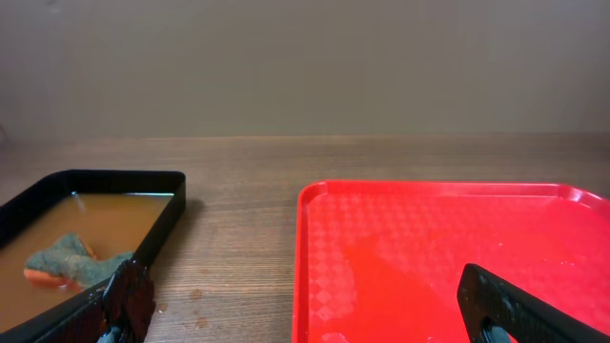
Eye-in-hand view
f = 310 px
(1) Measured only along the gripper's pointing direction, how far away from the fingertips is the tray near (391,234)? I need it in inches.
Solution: 8.8
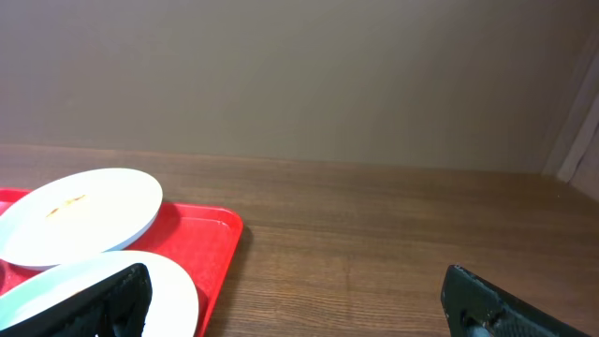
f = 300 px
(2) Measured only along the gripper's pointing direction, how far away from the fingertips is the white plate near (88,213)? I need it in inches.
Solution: 10.5
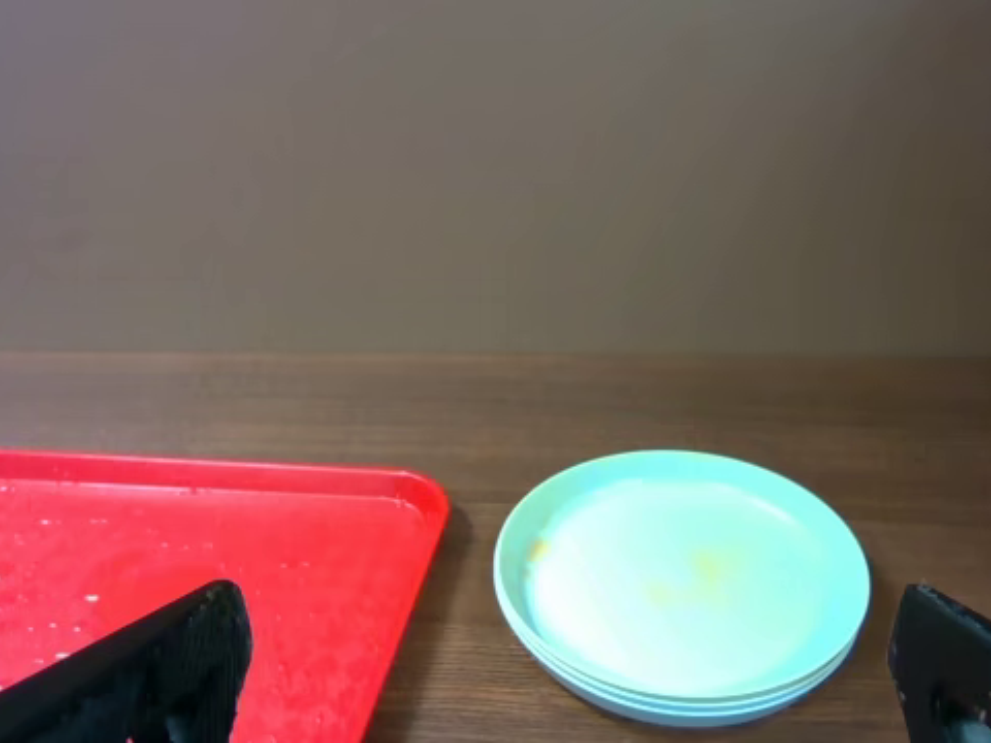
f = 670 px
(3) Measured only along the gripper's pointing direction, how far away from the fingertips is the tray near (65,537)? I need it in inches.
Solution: 9.3
